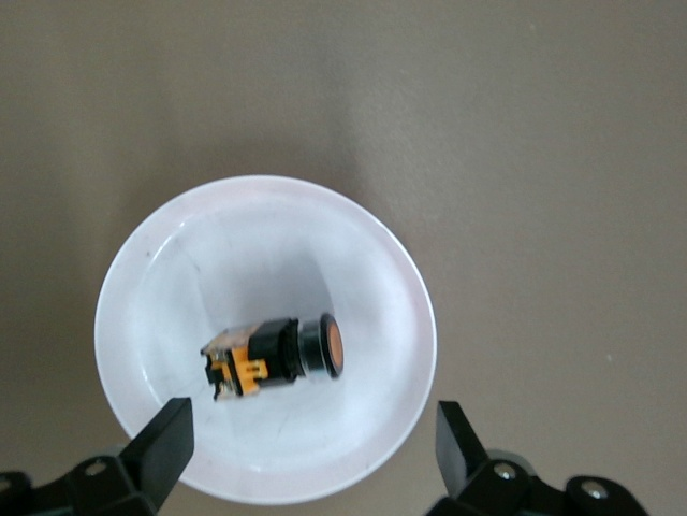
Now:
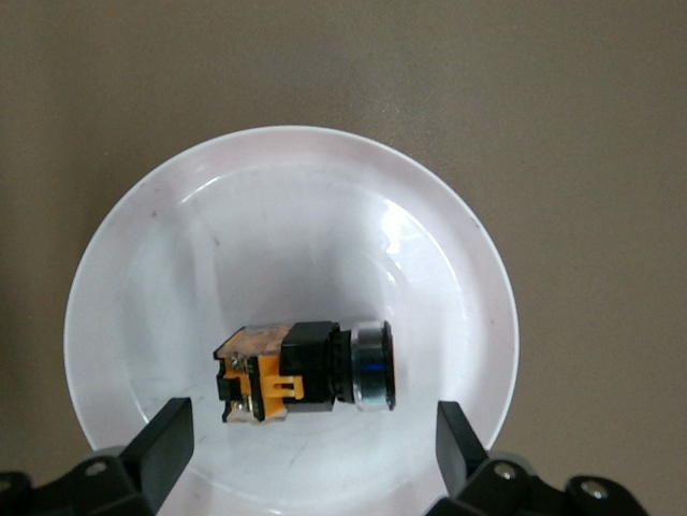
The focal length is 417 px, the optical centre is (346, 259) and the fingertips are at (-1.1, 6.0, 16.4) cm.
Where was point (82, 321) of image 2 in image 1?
[106, 338]
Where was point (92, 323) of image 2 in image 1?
[114, 339]
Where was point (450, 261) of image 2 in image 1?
[376, 261]
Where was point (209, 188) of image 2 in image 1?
[186, 229]
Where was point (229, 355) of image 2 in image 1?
[212, 351]
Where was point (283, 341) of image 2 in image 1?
[250, 336]
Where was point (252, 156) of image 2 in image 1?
[214, 201]
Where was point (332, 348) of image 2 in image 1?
[285, 337]
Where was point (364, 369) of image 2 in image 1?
[308, 350]
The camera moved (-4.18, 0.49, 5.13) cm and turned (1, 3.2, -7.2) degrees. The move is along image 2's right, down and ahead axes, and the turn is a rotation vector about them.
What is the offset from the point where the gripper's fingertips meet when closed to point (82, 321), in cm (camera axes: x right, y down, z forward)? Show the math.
Same point in image 1: (106, 338)
Lens distortion: small
Without the rotation = (106, 338) rotated by (-1, -3.2, 7.2) degrees = (64, 315)
Disparity in x = 64 - 82 = -18 px
Pixels from centre = 64 - 346 = -282 px
Depth = (focal length · move right - pixels from centre · move ahead) / disparity = (417 · (-4.18) - (-282) · 5.13) / (-18) = (-1743.06 - (-1446.66)) / (-18) = -296.4 / (-18) = 16.5 cm
Right of the camera = (x - centre x) · depth / focal length = (82 - 346) · 16.5 / 417 = -10.4 cm
Down from the camera = (y - centre y) · depth / focal length = (321 - 259) · 16.5 / 417 = 2.5 cm
Offset = (right, down, depth) - fingertips = (-10.4, 2.5, 16.5) - (-1.1, 6.0, 16.4) = (-9.3, -3.5, 0.1) cm
Between the fingers? no
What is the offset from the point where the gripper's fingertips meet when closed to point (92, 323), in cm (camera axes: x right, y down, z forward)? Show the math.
Same point in image 1: (114, 339)
Lens distortion: small, but the point shifts too little to triangulate reliably
Depth ≈ 17.1 cm
Right of the camera = (x - centre x) · depth / focal length = (92 - 346) · 17.1 / 417 = -10.4 cm
Down from the camera = (y - centre y) · depth / focal length = (323 - 259) · 17.1 / 417 = 2.6 cm
Offset = (right, down, depth) - fingertips = (-10.4, 2.6, 17.1) - (-1.1, 6.0, 16.4) = (-9.3, -3.4, 0.7) cm
Between the fingers? no
